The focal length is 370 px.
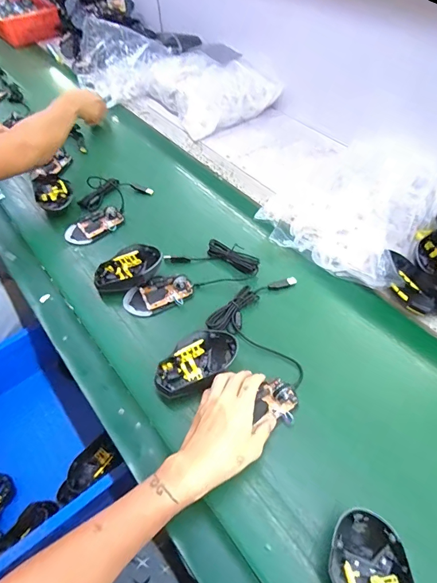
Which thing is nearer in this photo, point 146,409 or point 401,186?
point 146,409

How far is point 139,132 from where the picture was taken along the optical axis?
1.006 m

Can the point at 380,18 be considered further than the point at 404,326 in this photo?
Yes

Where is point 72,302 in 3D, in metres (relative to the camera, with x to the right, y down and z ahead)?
(-0.240, 0.017, 0.608)

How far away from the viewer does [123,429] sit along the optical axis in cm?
47.8

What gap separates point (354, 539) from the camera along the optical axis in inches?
15.34

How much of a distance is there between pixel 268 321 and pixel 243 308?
44 mm

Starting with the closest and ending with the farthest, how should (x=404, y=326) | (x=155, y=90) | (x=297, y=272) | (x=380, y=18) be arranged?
(x=404, y=326), (x=297, y=272), (x=380, y=18), (x=155, y=90)

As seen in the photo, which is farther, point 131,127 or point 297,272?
point 131,127

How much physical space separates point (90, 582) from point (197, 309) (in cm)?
35.0

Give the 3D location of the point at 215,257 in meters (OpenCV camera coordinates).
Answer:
(-0.005, -0.060, 0.656)

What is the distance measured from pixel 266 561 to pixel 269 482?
0.252ft

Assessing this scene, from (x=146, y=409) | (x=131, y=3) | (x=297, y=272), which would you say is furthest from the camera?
(x=131, y=3)

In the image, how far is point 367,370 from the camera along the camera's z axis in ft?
1.776

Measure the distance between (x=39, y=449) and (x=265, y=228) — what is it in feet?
2.219

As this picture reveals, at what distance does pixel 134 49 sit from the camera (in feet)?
3.184

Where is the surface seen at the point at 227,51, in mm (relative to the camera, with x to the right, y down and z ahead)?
(23, -582, 894)

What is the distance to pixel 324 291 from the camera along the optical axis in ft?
1.995

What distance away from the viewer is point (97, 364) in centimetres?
53.8

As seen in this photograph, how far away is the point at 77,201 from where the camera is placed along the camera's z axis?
722 mm

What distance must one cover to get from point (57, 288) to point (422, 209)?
0.639m

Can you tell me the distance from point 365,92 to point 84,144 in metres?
0.655

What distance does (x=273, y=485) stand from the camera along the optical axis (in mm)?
439
